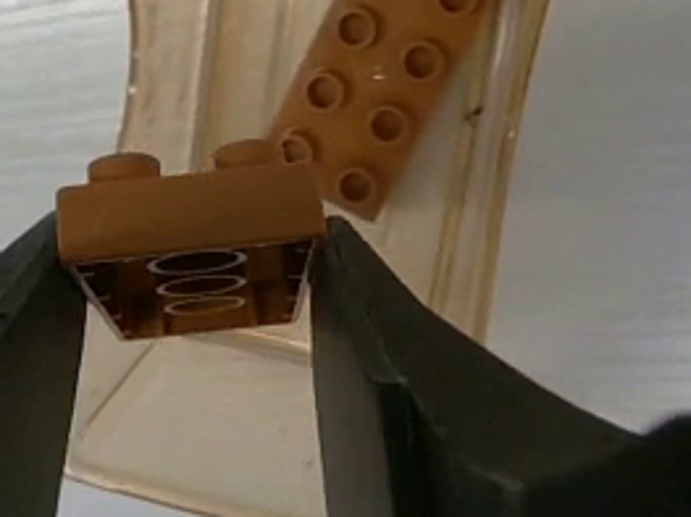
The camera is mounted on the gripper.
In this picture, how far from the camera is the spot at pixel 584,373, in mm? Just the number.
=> 257
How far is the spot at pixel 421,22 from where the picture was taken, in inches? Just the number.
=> 8.8
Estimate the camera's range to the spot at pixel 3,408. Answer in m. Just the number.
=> 0.098
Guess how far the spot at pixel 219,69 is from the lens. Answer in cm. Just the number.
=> 24.4
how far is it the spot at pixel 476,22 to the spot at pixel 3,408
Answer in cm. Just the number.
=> 15.1
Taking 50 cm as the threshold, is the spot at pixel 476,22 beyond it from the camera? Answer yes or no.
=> No.
